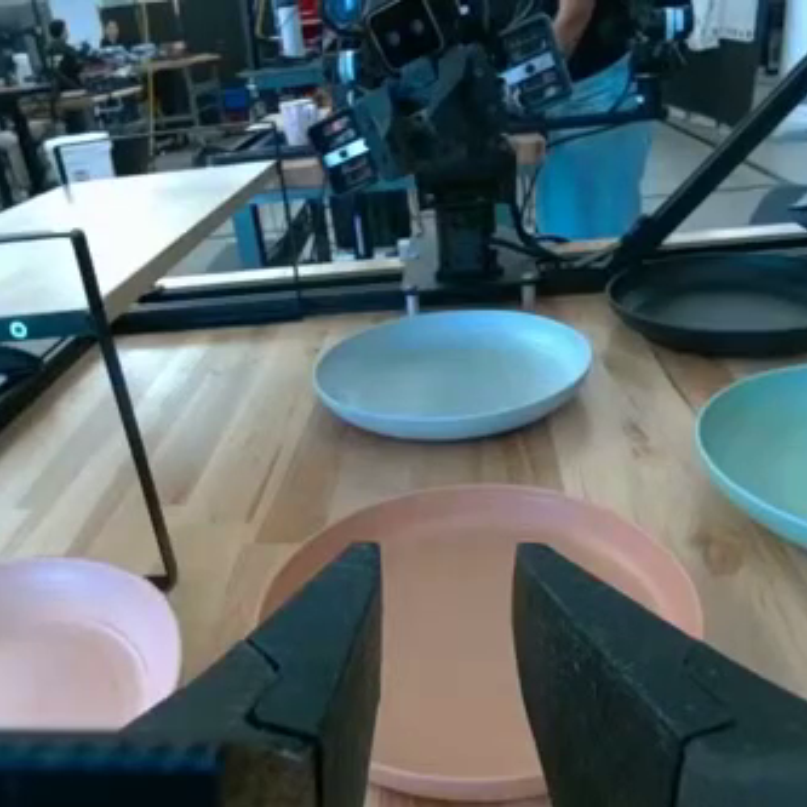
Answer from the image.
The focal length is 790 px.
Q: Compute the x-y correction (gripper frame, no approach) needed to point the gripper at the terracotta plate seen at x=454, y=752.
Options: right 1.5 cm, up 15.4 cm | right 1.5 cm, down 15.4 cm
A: right 1.5 cm, down 15.4 cm
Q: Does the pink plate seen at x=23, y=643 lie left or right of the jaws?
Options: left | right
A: left
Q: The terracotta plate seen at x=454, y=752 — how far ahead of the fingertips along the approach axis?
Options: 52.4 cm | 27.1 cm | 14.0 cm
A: 14.0 cm
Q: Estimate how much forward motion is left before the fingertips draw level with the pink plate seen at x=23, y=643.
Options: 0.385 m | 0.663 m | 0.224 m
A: 0.224 m
